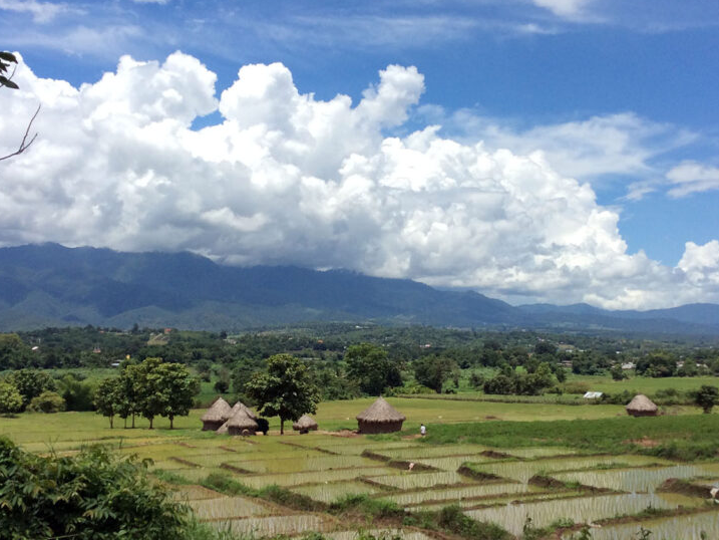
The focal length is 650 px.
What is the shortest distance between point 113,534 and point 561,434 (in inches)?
1138

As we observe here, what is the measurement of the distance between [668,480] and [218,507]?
13.5 meters

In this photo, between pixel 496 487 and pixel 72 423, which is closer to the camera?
pixel 496 487

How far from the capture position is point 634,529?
45.9 ft

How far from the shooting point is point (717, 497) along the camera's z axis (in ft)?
57.0

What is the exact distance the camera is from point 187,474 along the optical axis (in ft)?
76.1

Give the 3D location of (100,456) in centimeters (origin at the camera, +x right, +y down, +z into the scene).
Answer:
(-326, 235, 826)

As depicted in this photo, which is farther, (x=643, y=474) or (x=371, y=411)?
(x=371, y=411)

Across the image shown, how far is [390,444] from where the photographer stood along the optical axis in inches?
1239

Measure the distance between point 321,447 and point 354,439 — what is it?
3.86 m

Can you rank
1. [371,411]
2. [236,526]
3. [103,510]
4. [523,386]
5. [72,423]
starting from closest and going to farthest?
[103,510], [236,526], [371,411], [72,423], [523,386]

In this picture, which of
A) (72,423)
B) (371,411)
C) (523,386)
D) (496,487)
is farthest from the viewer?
(523,386)

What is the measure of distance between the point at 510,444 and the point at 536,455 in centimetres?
382

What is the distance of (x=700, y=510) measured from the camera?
52.9ft

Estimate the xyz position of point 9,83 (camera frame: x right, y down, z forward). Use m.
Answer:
(-1.92, -1.02, 3.65)

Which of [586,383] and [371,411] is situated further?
[586,383]

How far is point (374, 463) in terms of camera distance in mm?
25853

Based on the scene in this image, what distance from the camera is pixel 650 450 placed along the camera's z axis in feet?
87.1

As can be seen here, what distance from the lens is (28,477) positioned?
7.56 m

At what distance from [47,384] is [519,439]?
45510mm

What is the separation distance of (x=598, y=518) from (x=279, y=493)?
8906mm

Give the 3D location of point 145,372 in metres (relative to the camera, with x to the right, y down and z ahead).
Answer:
(-14.69, 7.13, 45.23)

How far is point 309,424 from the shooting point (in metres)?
38.4
